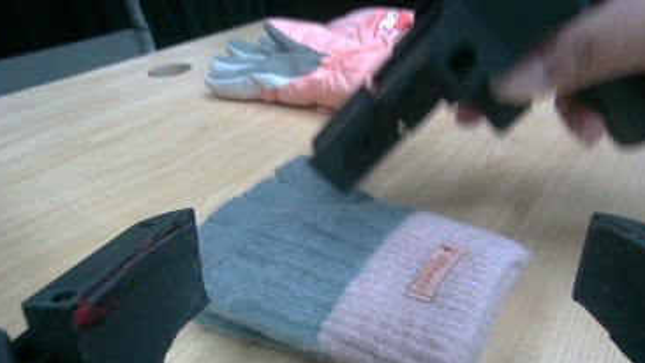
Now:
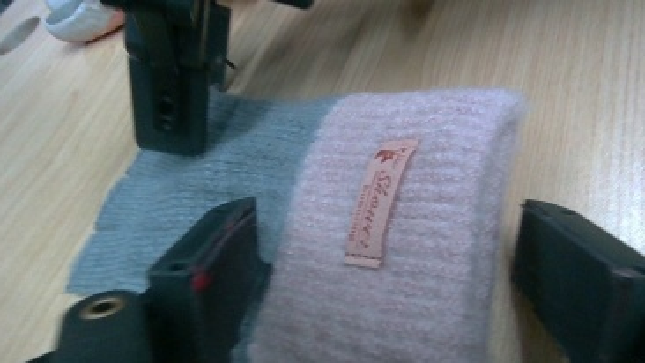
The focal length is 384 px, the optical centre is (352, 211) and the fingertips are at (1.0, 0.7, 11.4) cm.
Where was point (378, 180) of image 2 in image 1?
[440, 259]
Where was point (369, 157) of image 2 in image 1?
[435, 246]
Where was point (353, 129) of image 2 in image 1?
[427, 229]
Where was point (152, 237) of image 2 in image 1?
[258, 239]
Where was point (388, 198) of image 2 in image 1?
[444, 269]
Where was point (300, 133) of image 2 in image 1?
[391, 218]
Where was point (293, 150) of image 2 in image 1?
[383, 226]
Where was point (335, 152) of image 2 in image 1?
[413, 237]
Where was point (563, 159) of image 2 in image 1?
[540, 306]
